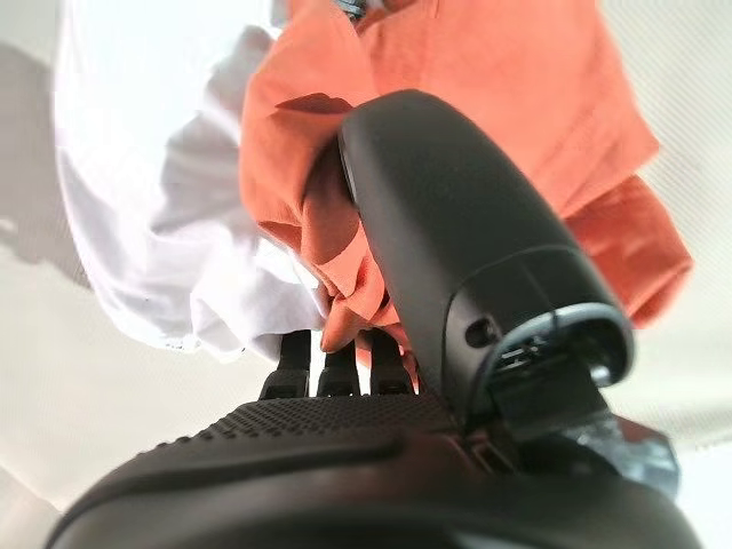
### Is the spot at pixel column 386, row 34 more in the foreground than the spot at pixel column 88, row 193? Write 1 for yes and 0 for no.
1

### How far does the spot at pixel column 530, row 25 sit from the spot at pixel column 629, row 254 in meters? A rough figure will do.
Approximately 0.10 m.

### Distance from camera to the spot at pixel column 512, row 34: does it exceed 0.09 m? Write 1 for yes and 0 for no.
1

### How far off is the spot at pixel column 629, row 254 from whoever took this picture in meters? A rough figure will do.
Approximately 0.15 m.

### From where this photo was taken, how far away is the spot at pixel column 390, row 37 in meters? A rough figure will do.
Approximately 0.13 m.

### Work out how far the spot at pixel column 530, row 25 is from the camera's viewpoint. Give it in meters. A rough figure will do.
Approximately 0.13 m.

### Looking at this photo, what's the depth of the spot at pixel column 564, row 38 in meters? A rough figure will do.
Approximately 0.13 m.

